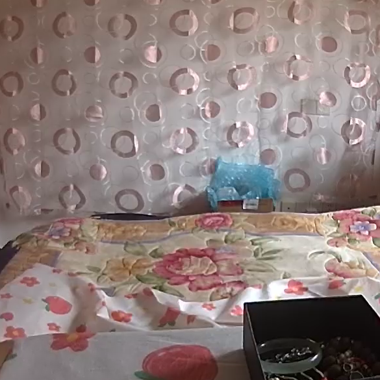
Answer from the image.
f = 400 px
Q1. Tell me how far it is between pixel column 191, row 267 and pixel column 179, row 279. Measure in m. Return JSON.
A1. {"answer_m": 0.09}

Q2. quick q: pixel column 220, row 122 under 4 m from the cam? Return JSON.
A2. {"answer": true}

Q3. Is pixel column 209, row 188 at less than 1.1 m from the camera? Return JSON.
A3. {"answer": false}

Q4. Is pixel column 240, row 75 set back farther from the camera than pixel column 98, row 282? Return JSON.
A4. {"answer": true}

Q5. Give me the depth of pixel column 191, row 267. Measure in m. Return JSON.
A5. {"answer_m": 1.20}

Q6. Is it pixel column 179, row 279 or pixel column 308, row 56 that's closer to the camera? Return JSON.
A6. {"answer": "pixel column 179, row 279"}

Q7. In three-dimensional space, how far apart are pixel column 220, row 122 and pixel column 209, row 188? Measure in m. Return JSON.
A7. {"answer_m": 0.37}

